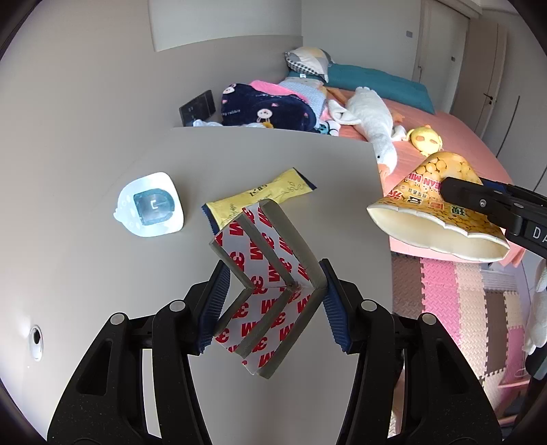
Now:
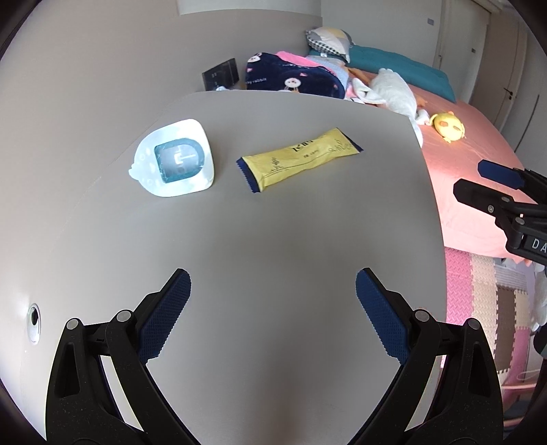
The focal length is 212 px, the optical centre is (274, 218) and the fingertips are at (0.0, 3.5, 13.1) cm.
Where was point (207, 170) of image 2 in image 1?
[177, 215]
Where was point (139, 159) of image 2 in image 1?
[122, 204]
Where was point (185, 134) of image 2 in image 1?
[157, 185]
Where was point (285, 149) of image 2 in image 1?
[243, 194]
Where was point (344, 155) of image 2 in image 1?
[297, 195]
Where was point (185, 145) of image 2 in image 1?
[158, 194]
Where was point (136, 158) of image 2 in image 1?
[119, 204]
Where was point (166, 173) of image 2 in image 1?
[144, 217]
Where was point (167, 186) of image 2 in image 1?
[145, 228]
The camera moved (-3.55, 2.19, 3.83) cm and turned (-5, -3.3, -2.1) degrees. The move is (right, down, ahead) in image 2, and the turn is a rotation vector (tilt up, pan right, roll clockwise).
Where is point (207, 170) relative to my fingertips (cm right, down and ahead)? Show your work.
In image 1: (177, 215)
Lens distortion: too large to triangulate
Depth ≈ 21.4 cm
Right of the camera ≈ -7.2 cm
Down from the camera ≈ -5.1 cm
Offset = (right, down, depth) − fingertips = (-7.2, -5.1, 21.4) − (0.0, 3.5, 13.1) = (-7.2, -8.6, 8.3) cm
Between the fingers? no
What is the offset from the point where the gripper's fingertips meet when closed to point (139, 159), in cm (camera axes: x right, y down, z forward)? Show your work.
In image 1: (122, 204)
Lens distortion: too large to triangulate
Depth ≈ 19.7 cm
Right of the camera ≈ -15.2 cm
Down from the camera ≈ -6.7 cm
Offset = (right, down, depth) − fingertips = (-15.2, -6.7, 19.7) − (0.0, 3.5, 13.1) = (-15.2, -10.2, 6.6) cm
Between the fingers? no
